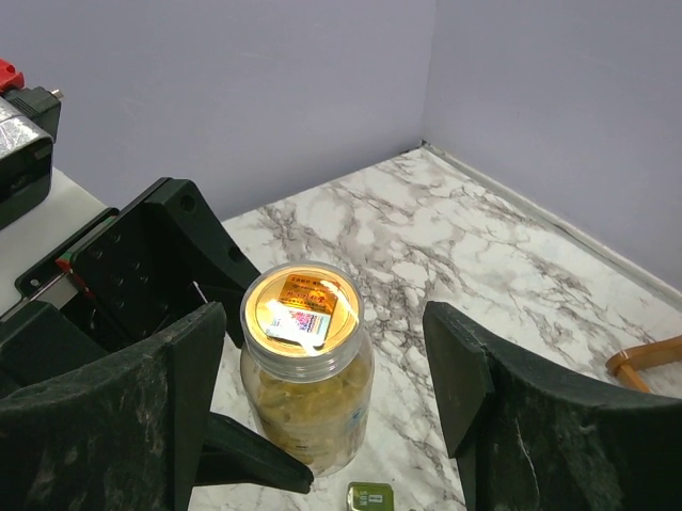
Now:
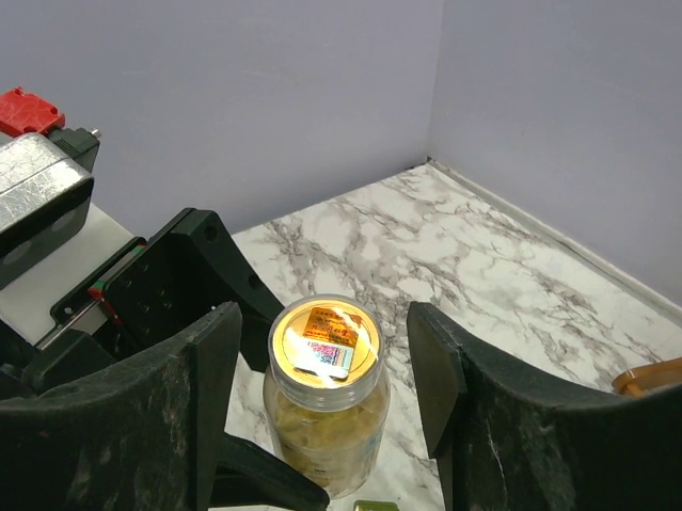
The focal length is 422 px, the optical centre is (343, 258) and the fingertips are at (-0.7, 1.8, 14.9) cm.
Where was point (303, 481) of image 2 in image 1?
[285, 458]
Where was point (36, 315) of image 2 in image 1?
[2, 287]
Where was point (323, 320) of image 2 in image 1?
[300, 287]
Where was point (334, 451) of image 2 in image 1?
[316, 426]
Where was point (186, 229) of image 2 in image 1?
[160, 199]
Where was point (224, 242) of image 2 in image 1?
[203, 213]
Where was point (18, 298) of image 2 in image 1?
out of view
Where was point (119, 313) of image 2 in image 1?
[90, 285]
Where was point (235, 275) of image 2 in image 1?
[214, 248]
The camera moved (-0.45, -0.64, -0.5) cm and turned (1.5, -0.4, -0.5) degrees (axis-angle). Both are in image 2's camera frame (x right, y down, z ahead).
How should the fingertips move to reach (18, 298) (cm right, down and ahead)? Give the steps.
Match in image 1: out of view, so can't triangulate
Depth by eye ≈ 14.9 cm
Right of the camera ≈ -11.7 cm
Down from the camera ≈ 1.4 cm
Offset = (right, down, depth) - fingertips = (-11.7, 1.4, 14.9) - (-0.7, 1.8, 14.9) = (-11.0, -0.4, 0.0) cm
If I closed now, would that point be between the fingertips? no
